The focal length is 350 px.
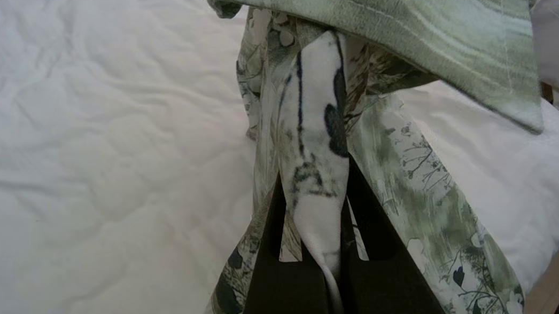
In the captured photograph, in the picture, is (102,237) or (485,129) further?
(485,129)

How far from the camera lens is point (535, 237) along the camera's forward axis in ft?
1.508

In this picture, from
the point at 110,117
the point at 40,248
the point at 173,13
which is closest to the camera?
the point at 40,248

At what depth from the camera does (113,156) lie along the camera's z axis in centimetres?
47.4

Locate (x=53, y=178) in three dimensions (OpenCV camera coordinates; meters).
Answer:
(-0.295, 0.029, 0.455)

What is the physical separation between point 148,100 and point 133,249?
22.5 cm

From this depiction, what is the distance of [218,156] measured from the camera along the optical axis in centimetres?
47.4

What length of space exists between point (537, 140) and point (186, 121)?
532 mm

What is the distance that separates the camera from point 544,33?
3.121 feet

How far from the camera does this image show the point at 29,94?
1.722 feet

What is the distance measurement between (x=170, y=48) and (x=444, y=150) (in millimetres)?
455

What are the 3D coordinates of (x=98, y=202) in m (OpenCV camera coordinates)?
(-0.230, 0.058, 0.440)

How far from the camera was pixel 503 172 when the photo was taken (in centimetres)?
49.3

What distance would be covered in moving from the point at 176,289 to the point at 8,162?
291mm

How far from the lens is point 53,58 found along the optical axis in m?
0.562

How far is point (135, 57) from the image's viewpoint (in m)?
0.567

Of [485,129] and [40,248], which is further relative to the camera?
[485,129]

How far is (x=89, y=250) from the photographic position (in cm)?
41.1

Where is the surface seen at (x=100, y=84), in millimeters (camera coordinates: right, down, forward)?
(-272, -110, 537)

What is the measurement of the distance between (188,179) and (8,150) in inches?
9.88

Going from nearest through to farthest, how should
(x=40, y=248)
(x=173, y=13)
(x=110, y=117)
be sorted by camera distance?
(x=40, y=248) < (x=110, y=117) < (x=173, y=13)

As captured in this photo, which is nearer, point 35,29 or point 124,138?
point 124,138

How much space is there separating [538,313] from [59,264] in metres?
0.634
